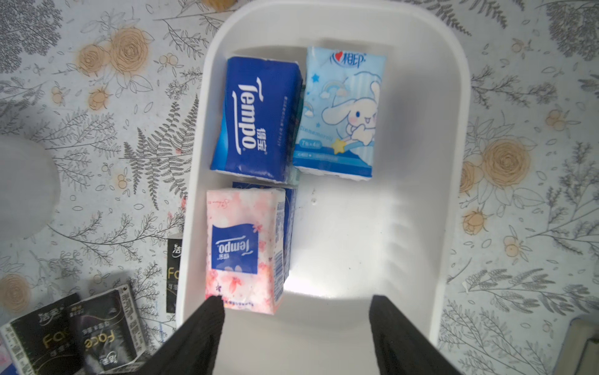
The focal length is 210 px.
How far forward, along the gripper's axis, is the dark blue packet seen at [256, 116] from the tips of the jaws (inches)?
3 inches from the fingertips.
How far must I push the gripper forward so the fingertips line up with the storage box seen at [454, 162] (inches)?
Something like 2 inches.
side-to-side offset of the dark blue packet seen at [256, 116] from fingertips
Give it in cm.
3 centimeters left to line up with the dark blue packet seen at [256, 116].
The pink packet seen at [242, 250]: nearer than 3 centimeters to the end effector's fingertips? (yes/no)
No
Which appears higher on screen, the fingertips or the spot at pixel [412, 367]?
In the picture, the fingertips appear higher than the spot at pixel [412, 367].
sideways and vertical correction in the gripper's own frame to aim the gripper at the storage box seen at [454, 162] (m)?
Aligning the claw with the storage box seen at [454, 162] in the tool frame takes 0.09 meters right and 0.04 meters up.
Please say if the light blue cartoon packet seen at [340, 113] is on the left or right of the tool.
Right for the light blue cartoon packet seen at [340, 113].
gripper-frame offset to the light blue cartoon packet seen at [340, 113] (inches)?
Using the gripper's own axes, the move from the fingertips to the light blue cartoon packet seen at [340, 113] is 1 inch right, 3 inches up and 3 inches forward.
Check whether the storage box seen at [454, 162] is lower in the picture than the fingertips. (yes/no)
No.
